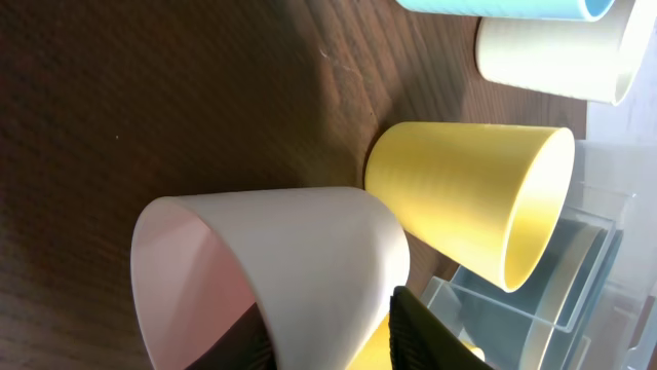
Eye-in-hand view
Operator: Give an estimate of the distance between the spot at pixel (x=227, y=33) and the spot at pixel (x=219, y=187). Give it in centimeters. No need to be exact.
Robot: 6 cm
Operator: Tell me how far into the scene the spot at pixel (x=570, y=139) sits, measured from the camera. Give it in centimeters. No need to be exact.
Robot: 15 cm
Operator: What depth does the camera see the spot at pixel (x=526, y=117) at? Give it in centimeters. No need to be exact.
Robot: 34 cm
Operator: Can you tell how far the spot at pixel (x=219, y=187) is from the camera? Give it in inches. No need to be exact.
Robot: 5 in
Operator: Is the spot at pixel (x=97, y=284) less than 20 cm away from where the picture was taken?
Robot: yes
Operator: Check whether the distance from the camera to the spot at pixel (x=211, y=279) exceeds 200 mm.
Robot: no
